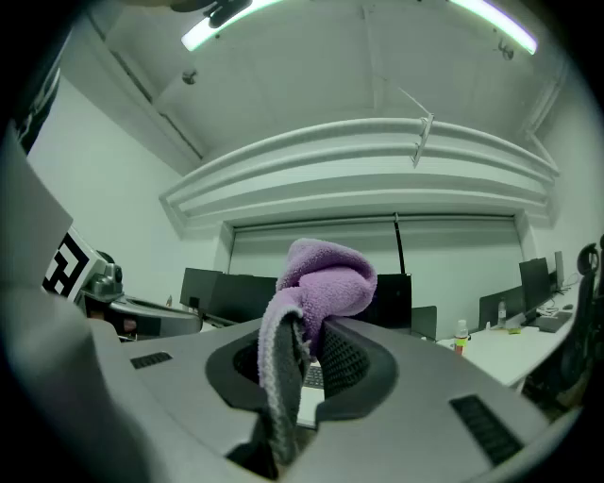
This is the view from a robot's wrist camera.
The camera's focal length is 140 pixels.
Seen from the camera, of point column 315, row 192 and point column 336, row 321 the further one is point column 315, row 192.
Between point column 237, row 230 and point column 207, row 258, the lens is nearest to point column 207, row 258.
Depth-wise, point column 346, row 140 exceeds point column 301, row 155 by 0.5 metres.
The distance of point column 346, row 140 from point column 301, row 155 is about 1.0 metres.
Point column 331, row 241 lies at roughly 1.3 metres from the camera.
The segment joining point column 315, row 192 and point column 336, row 321 has a length of 1.4 metres.
